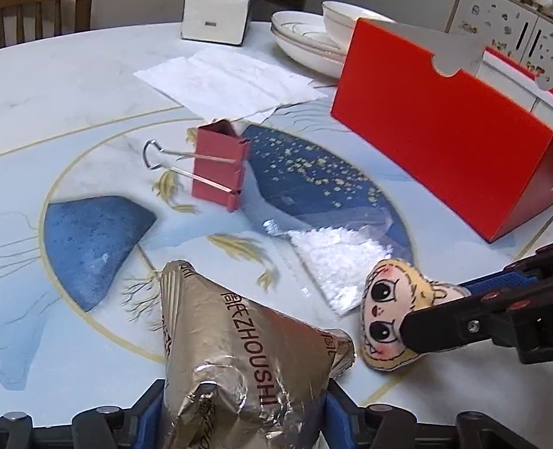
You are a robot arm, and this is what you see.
Prompt: Can you tell how far the red binder clip at (219, 169) is from the camera?
Response: 25.7 cm

Prompt: Is the surface at (551, 156) located more distant from the camera compared to the foil snack packet at (242, 380)?
Response: yep

Prompt: Which is closest to the camera between the surface at (365, 48) and the surface at (309, 340)?
Response: the surface at (309, 340)

Prompt: Less than 24 cm from the camera: is that where the surface at (53, 59) is?
Response: nope

Prompt: More than 50 cm between the camera and the surface at (114, 4)?
Response: yep

